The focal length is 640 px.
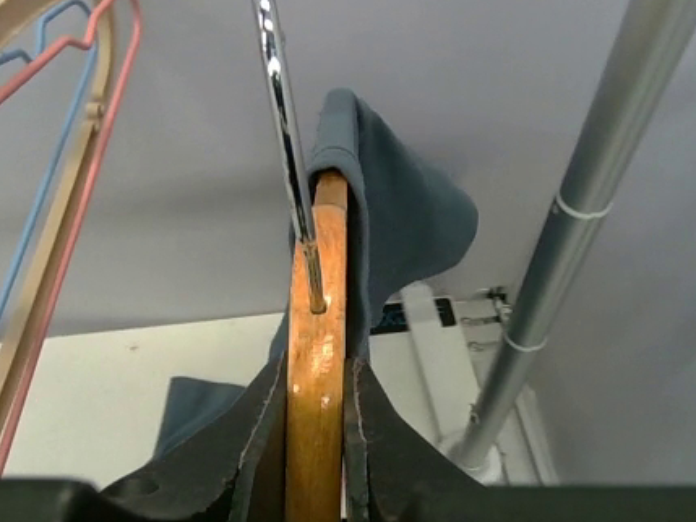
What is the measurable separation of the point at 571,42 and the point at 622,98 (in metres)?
0.26

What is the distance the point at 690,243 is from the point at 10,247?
502mm

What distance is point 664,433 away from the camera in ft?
1.40

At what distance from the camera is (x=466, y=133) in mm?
493

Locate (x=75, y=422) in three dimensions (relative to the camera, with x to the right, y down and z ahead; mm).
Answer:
(-248, 147, 566)

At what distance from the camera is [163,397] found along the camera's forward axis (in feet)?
1.92

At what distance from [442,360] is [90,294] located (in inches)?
13.17

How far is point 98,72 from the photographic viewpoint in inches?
13.70

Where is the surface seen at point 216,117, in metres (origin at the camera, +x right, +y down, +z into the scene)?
(-0.091, -0.098, 0.445)

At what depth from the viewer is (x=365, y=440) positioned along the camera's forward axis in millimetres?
94

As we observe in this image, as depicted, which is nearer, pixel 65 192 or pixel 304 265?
pixel 304 265

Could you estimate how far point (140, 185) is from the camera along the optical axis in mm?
487

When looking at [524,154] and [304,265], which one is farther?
[524,154]

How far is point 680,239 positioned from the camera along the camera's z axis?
0.39m

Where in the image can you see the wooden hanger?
[315,276]

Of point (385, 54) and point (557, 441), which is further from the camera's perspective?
point (557, 441)

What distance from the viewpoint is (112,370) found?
59.9 centimetres

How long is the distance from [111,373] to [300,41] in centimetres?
36.6
